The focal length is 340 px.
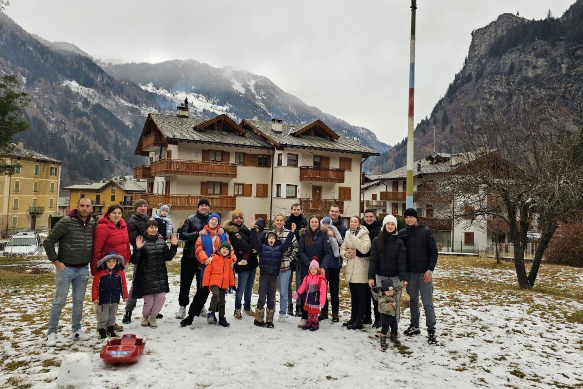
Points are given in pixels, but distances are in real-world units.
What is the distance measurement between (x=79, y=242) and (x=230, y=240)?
8.61 feet

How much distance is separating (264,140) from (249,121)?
4435 millimetres

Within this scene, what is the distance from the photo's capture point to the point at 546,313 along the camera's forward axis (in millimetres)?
8623

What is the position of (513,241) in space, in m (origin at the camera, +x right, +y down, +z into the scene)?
(8.51, 1.79, 13.21)

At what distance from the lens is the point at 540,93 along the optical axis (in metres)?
26.5

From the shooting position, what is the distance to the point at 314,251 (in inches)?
275

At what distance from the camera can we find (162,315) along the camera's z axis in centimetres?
711

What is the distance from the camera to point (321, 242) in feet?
22.8

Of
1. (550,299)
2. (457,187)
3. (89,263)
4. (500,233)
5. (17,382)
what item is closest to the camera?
(17,382)

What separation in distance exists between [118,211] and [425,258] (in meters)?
5.60

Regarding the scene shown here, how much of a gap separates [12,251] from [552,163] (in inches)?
1139

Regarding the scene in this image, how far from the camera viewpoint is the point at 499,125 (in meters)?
14.9

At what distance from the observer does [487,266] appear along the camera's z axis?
19.9 m

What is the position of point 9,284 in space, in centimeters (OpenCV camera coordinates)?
(-927, 296, 1124)

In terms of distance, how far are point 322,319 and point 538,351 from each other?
391cm

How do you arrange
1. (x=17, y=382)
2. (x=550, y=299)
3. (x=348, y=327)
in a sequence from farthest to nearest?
(x=550, y=299) → (x=348, y=327) → (x=17, y=382)

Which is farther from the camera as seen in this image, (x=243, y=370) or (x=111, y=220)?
(x=111, y=220)

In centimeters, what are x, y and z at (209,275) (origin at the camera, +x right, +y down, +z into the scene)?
(-153, 151, 643)

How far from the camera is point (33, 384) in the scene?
4.19 metres

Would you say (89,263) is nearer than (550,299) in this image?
Yes

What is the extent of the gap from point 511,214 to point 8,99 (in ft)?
68.2

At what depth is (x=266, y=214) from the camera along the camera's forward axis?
3575 centimetres

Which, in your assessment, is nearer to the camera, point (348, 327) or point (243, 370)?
point (243, 370)
